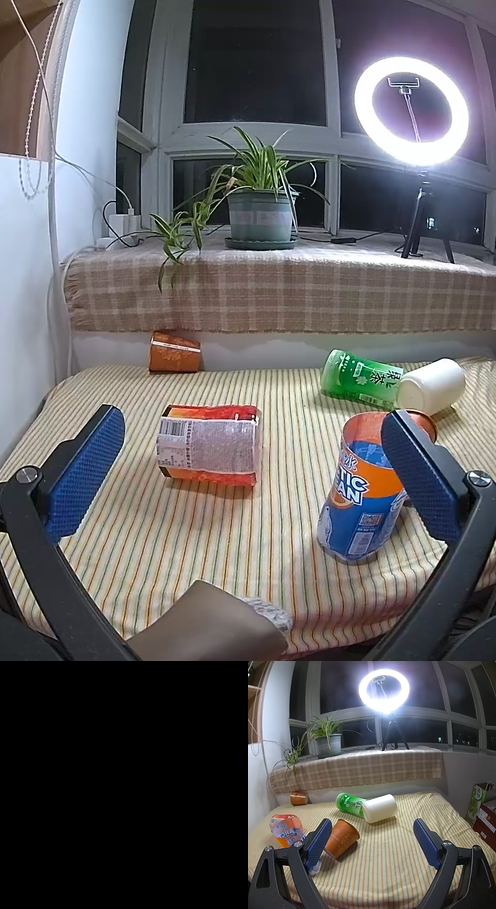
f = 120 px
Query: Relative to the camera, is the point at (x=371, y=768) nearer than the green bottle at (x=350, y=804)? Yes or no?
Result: no
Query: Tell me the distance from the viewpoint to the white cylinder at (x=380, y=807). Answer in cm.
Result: Its depth is about 33.4 centimeters.
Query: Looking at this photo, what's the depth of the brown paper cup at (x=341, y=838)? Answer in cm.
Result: It's 23.3 centimeters away.
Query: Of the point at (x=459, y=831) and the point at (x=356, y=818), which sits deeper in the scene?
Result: The more distant is the point at (x=356, y=818).
